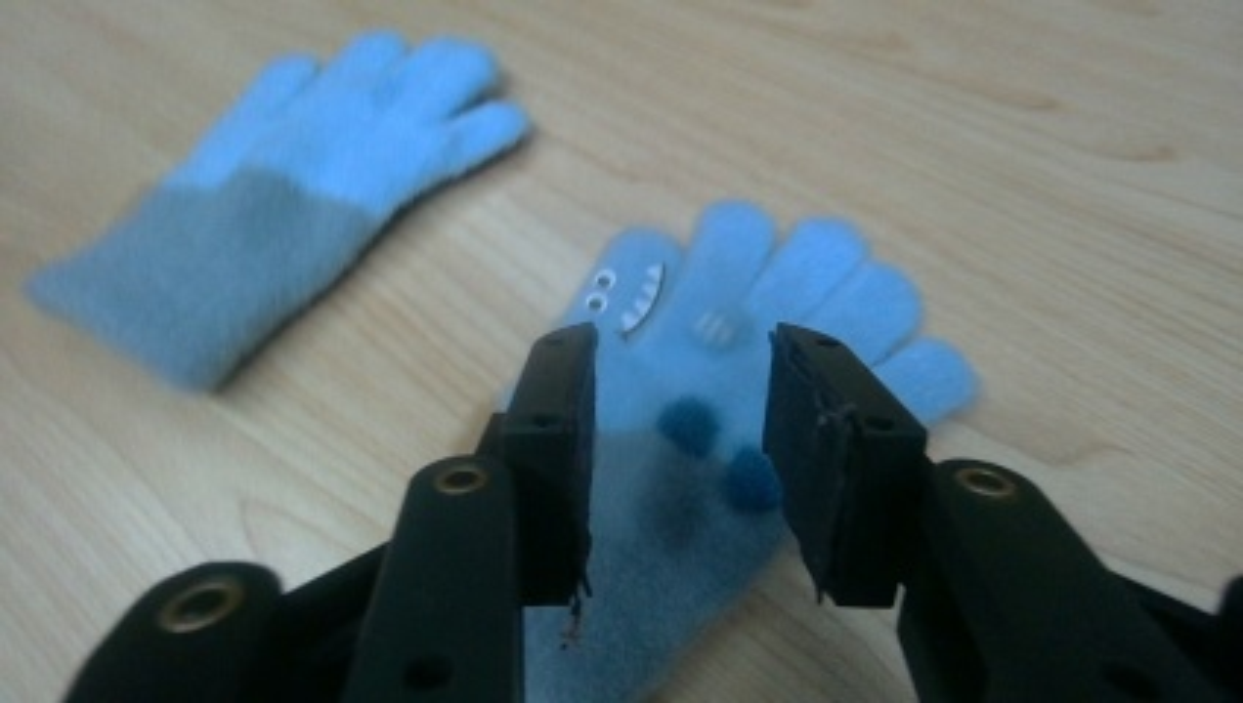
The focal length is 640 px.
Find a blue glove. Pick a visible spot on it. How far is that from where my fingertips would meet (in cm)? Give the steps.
Where the fingertips would meet: pixel (670, 388), depth ≈ 11.2 cm
Blue glove: pixel (347, 133), depth ≈ 18.1 cm
Ahead = object depth - fingertip depth = 18.1 - 11.2 = 6.9 cm
Right of the fingertips ≈ -8.7 cm
Down from the fingertips ≈ -6.9 cm
Straight-line distance = √(ahead² + right² + down²) = √(6.9² + (-8.7)² + (-6.9)²) = 13.1 cm
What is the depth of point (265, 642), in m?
0.052
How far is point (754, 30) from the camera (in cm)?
20.8
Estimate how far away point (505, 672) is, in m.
0.047
